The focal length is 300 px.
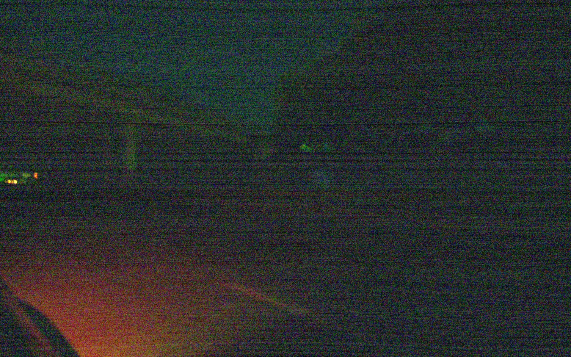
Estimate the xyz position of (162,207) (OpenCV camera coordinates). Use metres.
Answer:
(-6.15, 1.51, 15.37)

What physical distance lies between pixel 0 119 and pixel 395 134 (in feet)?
94.4

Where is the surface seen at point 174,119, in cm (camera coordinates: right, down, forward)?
(-893, -472, 2481)

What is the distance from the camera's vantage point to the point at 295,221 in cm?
928

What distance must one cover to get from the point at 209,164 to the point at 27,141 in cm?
3484

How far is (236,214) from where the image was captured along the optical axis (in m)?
11.9

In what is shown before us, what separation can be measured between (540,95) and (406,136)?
390 inches

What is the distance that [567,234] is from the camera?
5.04 metres

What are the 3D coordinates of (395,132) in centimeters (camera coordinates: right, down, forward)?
(907, -344, 2351)

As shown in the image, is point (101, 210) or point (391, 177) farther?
point (391, 177)

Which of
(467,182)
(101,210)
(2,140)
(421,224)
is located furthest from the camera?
(2,140)

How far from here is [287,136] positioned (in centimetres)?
3479

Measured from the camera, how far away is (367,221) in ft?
26.7

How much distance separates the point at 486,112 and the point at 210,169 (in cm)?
4805

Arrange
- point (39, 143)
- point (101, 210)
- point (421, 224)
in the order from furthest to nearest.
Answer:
point (39, 143)
point (101, 210)
point (421, 224)

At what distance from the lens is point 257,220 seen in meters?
10.1

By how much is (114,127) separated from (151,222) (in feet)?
56.1

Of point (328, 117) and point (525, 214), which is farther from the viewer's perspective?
point (328, 117)

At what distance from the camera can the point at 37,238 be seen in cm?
791

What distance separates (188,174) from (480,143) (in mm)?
53356

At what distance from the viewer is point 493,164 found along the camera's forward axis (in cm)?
2365

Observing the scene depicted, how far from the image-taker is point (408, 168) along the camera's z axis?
27.7m

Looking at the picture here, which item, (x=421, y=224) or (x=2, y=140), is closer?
(x=421, y=224)
